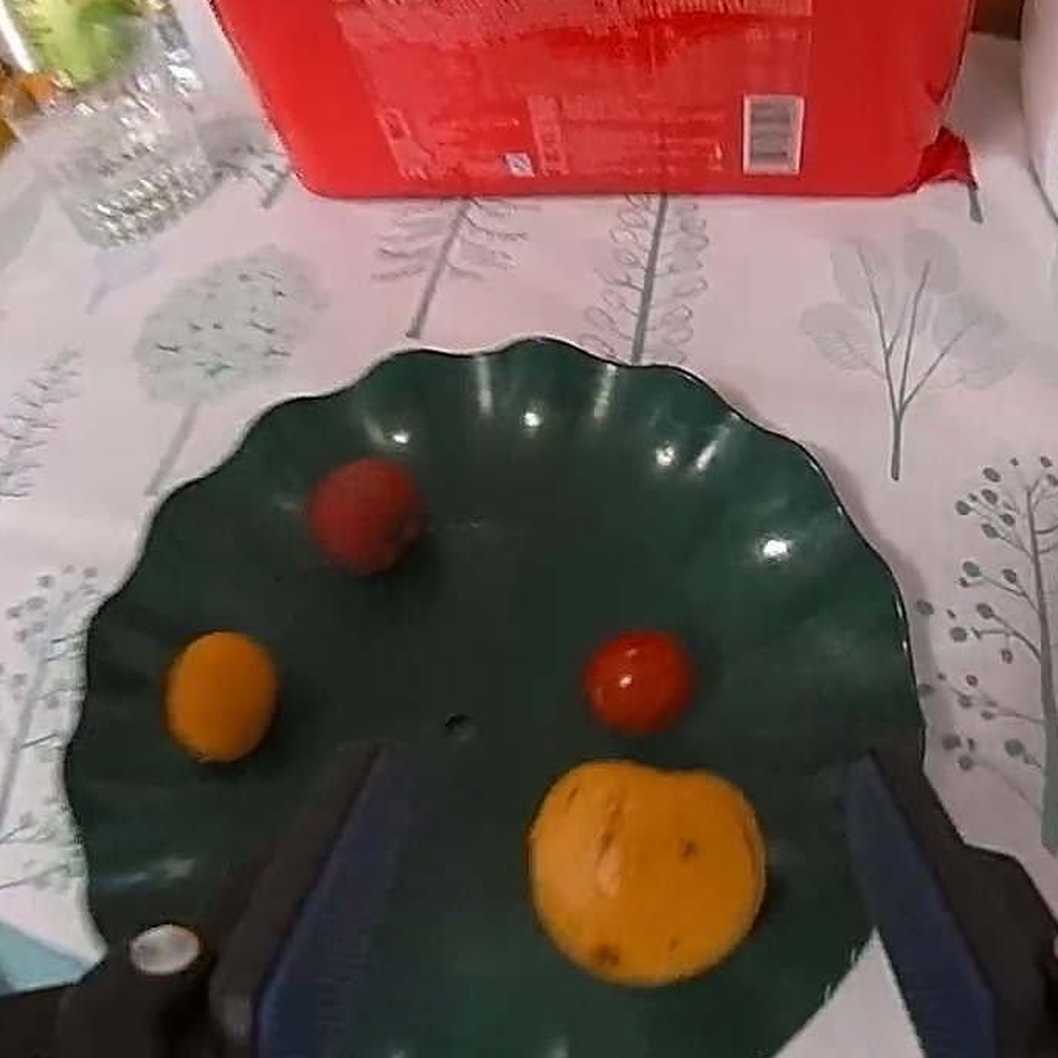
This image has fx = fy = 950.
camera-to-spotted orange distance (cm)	19.0
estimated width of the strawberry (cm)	3.5
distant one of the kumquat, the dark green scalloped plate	dark green scalloped plate
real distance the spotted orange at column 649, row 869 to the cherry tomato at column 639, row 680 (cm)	6.1
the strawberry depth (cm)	27.0
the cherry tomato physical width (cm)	3.0
